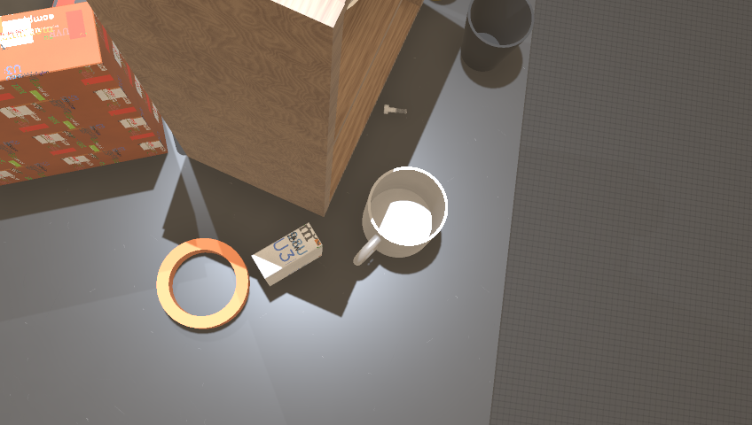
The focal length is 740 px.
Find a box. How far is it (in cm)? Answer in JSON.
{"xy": [288, 254], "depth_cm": 79.3}
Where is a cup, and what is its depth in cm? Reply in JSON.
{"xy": [495, 29], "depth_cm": 93.7}
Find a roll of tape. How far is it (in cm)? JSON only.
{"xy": [172, 267], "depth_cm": 84.5}
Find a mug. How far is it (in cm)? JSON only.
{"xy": [403, 213], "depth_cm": 89.8}
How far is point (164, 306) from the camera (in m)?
0.836
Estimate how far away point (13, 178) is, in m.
0.856
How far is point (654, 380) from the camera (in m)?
1.720
